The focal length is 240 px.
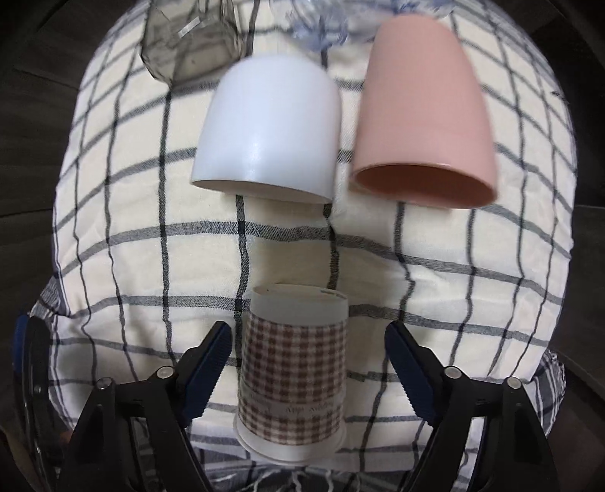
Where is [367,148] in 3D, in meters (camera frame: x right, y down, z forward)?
(0.026, -0.040, 0.087)

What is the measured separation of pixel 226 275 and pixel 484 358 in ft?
0.749

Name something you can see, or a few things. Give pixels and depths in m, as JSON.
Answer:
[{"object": "checked cloth", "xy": [123, 212], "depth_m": 0.146}, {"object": "pink cup", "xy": [425, 124], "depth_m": 0.069}, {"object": "white cup", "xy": [271, 132], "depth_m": 0.077}]

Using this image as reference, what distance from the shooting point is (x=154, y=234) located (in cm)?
14.7

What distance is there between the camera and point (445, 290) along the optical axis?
142mm

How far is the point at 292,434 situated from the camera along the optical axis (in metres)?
0.089

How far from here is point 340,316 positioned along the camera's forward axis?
4.11 inches

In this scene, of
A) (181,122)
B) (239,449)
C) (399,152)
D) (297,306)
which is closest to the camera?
(399,152)

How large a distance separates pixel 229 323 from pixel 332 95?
0.149m

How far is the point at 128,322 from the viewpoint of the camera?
0.158 metres

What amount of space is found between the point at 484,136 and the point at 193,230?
0.169m

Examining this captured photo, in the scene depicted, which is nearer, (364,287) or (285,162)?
(285,162)

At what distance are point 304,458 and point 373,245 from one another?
133 mm

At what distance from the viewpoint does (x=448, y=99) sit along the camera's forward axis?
0.066 meters

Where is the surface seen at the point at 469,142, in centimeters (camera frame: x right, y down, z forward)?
(6.1, -4.0, 6.5)

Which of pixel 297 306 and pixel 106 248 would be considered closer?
pixel 297 306

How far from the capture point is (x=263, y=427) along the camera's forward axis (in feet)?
0.304

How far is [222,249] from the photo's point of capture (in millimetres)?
146
